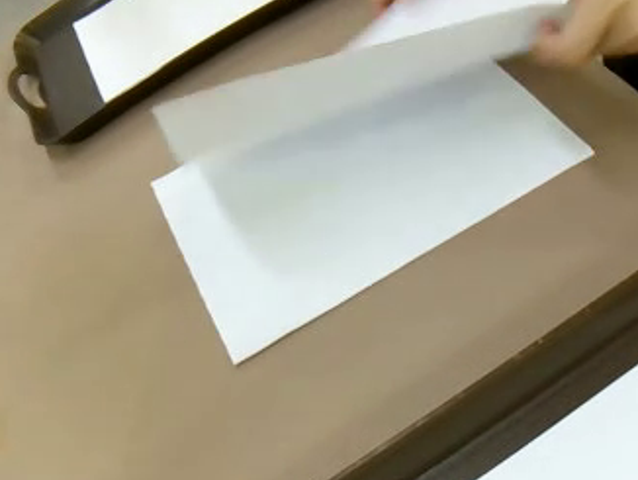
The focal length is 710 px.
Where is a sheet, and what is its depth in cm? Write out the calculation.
Location: (292, 224)
Opposite edges: (194, 274), (517, 86)
Span in the image = sqrt((517 - 194)^2 + (274 - 86)^2) = 374 px
Physical span ≈ 29.0 cm
Distance from the camera = focal length * physical span / span in the image = 710 * 29.0 / 374 = 55.1 cm
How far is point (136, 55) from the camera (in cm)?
66.8
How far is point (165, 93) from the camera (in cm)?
63.1
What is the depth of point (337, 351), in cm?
45.5
